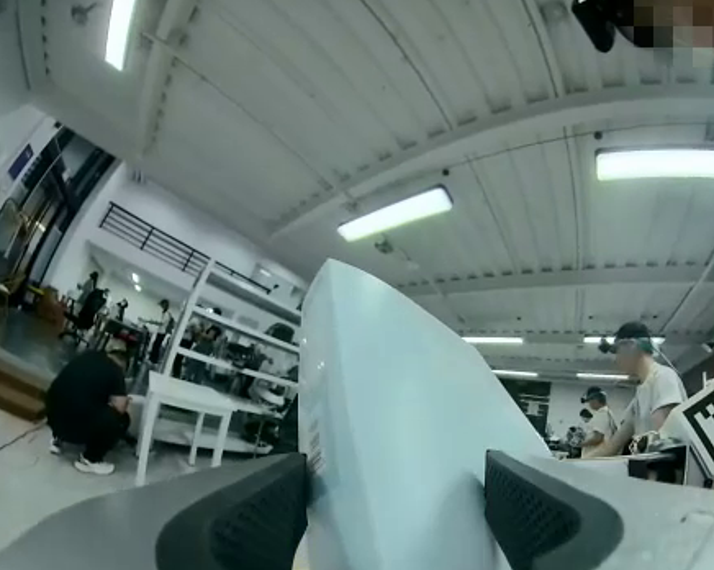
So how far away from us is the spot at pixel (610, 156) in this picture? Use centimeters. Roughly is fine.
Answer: It's roughly 95 cm from the lens.
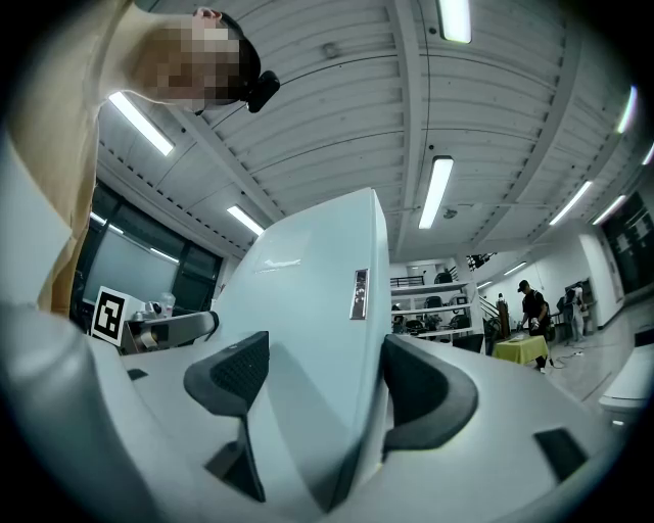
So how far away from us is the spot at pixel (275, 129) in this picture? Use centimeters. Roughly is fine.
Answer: It's roughly 132 cm from the lens.
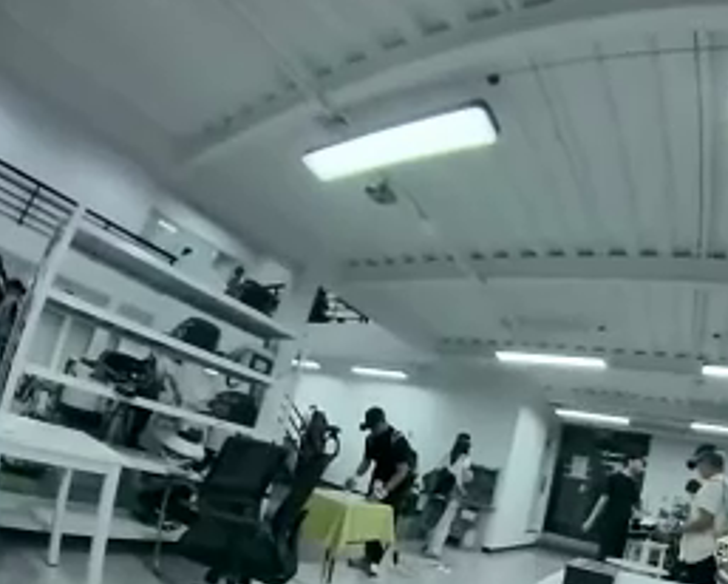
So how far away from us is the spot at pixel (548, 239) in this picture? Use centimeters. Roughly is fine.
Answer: It's roughly 321 cm from the lens.
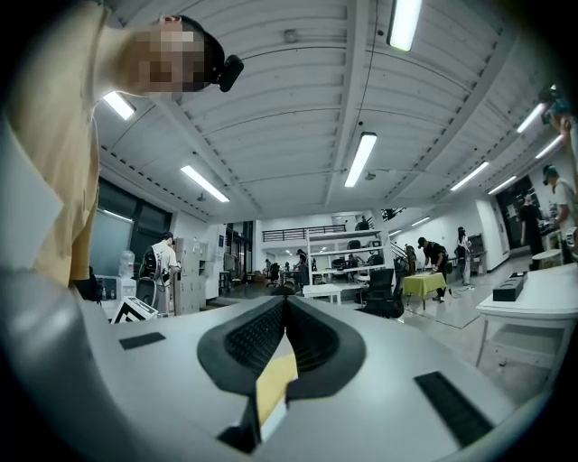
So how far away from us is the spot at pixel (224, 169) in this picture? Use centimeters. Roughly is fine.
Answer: It's roughly 230 cm from the lens.
